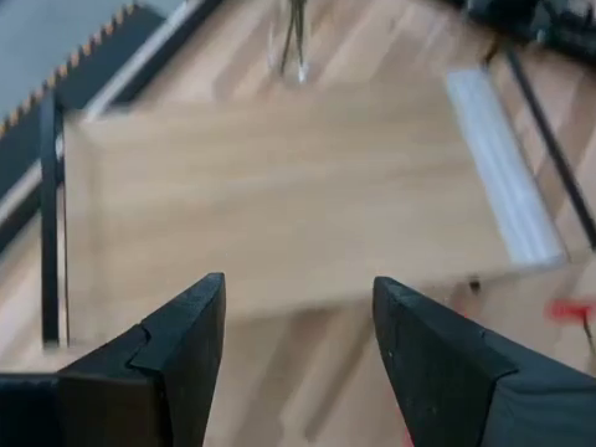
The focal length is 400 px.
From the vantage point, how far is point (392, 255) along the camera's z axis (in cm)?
33.7

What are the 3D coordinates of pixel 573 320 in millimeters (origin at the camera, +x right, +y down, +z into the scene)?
(324, 116, 495)

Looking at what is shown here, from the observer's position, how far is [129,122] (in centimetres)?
34.9

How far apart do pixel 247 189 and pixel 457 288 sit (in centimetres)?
29.7

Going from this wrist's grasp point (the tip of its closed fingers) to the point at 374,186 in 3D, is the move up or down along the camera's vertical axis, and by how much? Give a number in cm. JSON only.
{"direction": "up", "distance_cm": 5.2}

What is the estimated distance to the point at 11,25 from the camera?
1541 mm

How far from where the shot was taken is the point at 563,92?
605 millimetres

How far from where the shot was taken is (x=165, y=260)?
31.4 cm

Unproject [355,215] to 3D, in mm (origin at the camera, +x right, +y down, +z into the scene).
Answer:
(48, -7, 345)

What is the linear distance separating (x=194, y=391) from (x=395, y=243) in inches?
11.11

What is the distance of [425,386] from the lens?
8.1 cm

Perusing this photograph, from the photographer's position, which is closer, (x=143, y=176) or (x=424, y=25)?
(x=143, y=176)

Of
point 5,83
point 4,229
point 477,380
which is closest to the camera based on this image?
point 477,380

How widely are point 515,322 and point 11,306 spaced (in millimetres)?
580

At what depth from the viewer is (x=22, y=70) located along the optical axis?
4.856 feet

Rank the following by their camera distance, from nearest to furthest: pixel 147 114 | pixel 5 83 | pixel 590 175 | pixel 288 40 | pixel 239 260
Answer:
pixel 239 260
pixel 147 114
pixel 288 40
pixel 590 175
pixel 5 83

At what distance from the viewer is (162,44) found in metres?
0.540

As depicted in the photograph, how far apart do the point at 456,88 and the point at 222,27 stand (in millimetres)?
350

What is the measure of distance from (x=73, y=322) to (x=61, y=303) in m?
0.020

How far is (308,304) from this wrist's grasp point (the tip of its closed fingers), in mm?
210

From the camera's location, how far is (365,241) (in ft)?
1.110

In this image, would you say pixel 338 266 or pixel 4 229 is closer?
pixel 338 266

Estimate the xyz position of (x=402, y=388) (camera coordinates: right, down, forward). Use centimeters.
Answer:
(2.3, 3.7, 9.2)

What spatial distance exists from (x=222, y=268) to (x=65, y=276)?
12.4 cm

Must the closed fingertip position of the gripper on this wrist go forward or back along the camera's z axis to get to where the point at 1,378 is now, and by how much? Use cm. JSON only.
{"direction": "back", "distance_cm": 7.5}

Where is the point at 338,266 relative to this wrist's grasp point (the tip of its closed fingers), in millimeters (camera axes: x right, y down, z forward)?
(30, 15, 219)

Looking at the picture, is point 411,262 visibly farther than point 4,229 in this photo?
No
